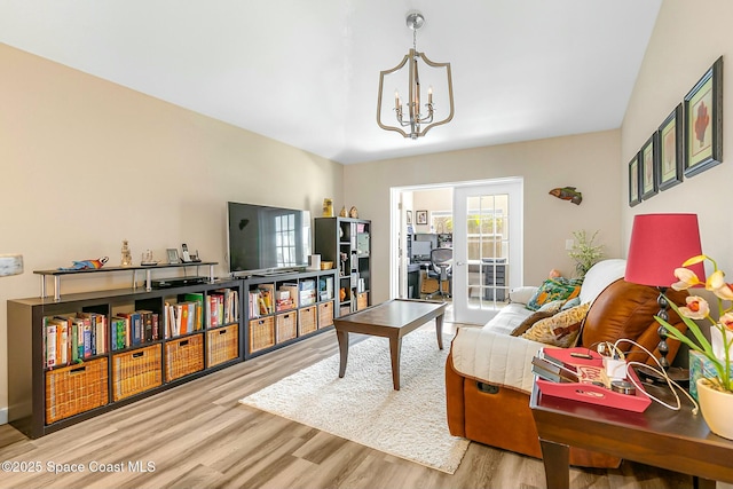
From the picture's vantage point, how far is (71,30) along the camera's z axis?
91.3 inches

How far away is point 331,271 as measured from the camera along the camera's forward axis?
189 inches

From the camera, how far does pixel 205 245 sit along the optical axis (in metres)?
3.69

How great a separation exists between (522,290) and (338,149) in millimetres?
2979

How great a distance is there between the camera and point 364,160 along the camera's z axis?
5.64 metres

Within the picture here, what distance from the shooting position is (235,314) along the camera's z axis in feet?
11.5

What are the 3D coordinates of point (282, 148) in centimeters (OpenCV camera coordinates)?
(-108, -124, 464)

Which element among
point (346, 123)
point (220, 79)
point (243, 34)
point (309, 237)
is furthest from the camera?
point (309, 237)

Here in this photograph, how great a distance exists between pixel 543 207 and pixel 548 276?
85 centimetres

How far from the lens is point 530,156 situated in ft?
14.9

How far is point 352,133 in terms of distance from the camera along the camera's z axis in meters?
4.36

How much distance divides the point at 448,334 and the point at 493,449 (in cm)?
239

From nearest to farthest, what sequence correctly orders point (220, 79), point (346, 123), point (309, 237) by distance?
point (220, 79) < point (346, 123) < point (309, 237)

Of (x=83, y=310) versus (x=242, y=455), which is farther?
(x=83, y=310)

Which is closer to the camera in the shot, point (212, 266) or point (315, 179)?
point (212, 266)

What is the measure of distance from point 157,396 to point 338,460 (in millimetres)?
1672

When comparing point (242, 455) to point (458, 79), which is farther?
point (458, 79)

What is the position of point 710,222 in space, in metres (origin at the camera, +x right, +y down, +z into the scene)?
(1.51, -0.10, 1.58)

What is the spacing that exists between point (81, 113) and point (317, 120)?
6.79 ft

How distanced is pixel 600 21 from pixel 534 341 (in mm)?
2140

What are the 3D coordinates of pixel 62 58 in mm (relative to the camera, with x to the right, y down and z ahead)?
(-2178, -1329, 2582)

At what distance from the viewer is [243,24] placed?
2395 mm

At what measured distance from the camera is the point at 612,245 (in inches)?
161
